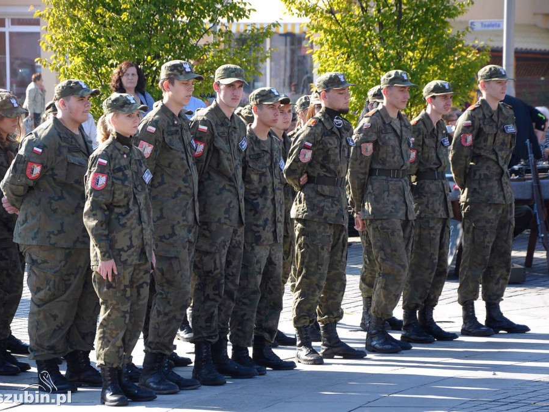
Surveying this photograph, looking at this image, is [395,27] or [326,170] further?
[395,27]

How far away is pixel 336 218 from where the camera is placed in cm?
1257

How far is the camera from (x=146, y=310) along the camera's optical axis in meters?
11.2

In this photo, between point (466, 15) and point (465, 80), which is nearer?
point (465, 80)

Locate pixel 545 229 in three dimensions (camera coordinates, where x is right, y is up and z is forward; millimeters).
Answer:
(3512, -299, 19704)

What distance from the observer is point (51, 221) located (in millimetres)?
10821

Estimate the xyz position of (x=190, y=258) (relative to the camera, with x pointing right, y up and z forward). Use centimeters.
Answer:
(-61, -38, 1105)

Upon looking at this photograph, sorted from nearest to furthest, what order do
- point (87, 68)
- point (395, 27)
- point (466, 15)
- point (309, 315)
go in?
point (309, 315), point (87, 68), point (395, 27), point (466, 15)

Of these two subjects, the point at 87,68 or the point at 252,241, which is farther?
the point at 87,68

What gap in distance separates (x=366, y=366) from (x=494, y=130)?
133 inches

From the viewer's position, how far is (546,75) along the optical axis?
1855 inches

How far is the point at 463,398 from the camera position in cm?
1034

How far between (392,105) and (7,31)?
28.7 meters

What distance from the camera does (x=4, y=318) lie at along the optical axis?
39.9 ft

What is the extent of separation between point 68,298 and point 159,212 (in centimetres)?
90

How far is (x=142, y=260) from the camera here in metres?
10.3

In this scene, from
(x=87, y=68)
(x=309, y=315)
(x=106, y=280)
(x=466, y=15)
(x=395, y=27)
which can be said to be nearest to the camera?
(x=106, y=280)

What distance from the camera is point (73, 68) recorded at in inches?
762

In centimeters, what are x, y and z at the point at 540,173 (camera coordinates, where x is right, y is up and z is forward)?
(352, 43, 2011)

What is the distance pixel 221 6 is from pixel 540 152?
16.6ft

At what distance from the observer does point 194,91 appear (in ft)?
67.9

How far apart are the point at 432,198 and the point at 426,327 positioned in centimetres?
124

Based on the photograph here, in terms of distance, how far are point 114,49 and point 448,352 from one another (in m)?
7.63
